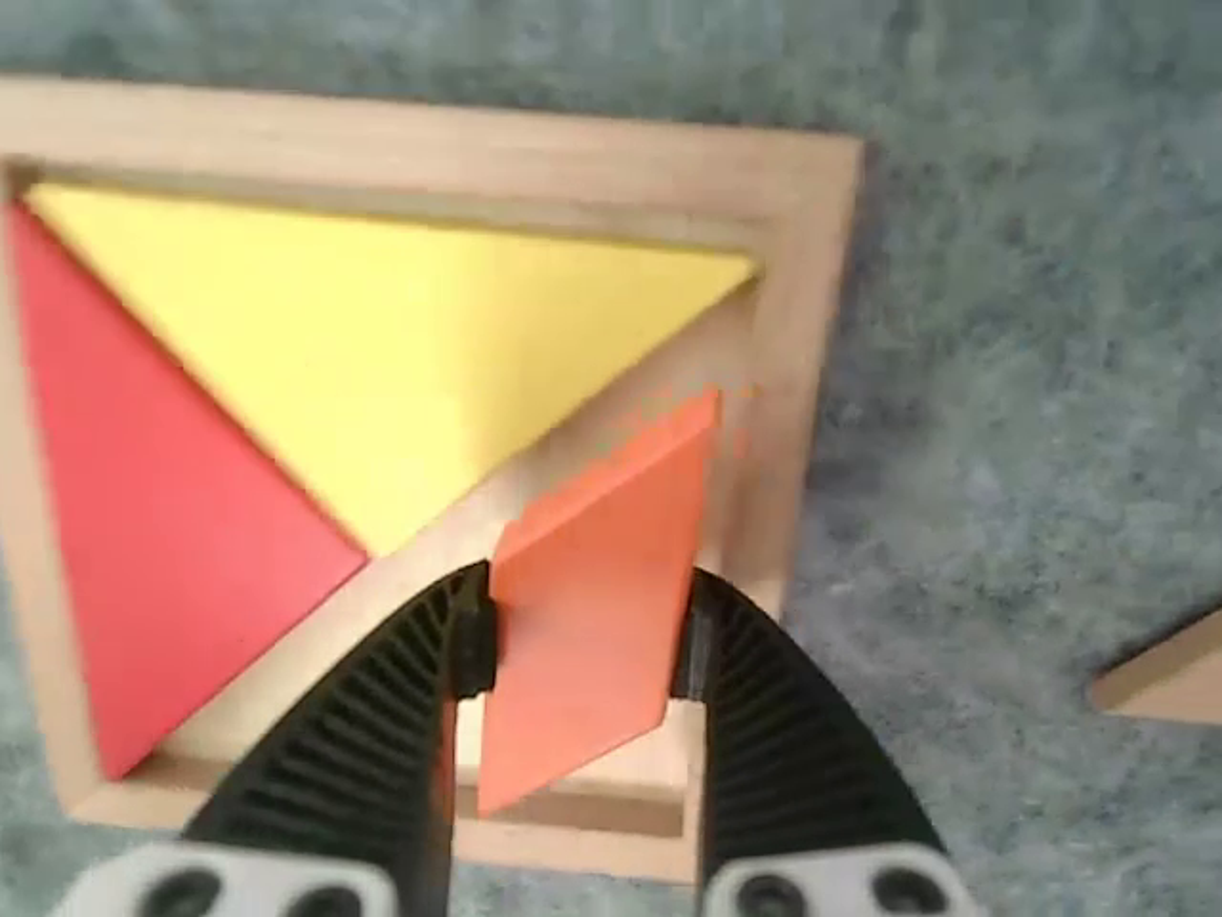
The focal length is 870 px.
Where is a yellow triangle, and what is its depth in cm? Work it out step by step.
Position in the image: (392, 354)
Edge pixels: (358, 537), (391, 220)
Apparent size = sqrt((391 - 358)^2 + (537 - 220)^2) = 319 px
Real size ≈ 4.8 cm
Distance = focal length * real size / apparent size = 870 * 4.8 / 319 = 13.1 cm
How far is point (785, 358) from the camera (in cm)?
11.8
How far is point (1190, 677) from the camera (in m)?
0.134
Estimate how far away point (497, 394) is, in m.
0.123
